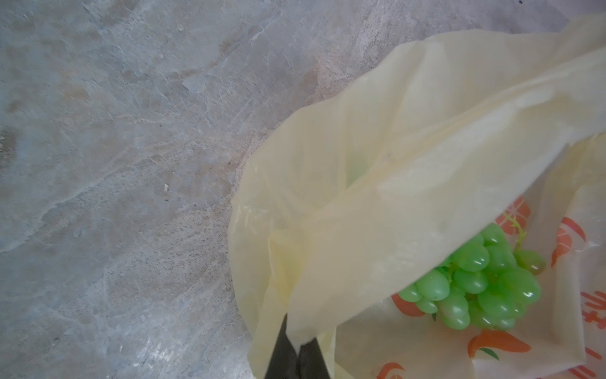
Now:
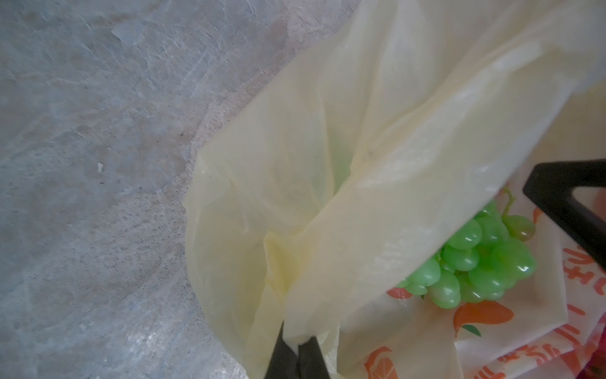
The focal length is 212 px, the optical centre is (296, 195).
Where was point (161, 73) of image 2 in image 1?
[216, 114]
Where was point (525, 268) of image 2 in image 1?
[530, 294]
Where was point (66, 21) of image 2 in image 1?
[151, 76]
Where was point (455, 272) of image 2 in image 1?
[466, 295]
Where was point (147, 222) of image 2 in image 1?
[198, 234]
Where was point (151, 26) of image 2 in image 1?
[211, 78]
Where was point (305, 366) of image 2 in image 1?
on the gripper
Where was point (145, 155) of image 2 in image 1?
[200, 179]
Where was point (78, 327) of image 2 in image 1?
[139, 318]
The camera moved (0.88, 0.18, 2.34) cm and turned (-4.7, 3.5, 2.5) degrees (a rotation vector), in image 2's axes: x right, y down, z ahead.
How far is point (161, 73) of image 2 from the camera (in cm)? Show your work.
Same point in image 1: (216, 114)
Lens distortion: small, but non-square pixels can throw off triangulation
Depth: about 12.8 cm
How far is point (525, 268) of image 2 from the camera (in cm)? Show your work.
Same point in image 1: (530, 294)
Lens distortion: small, but non-square pixels can throw off triangulation
Depth: about 11.2 cm
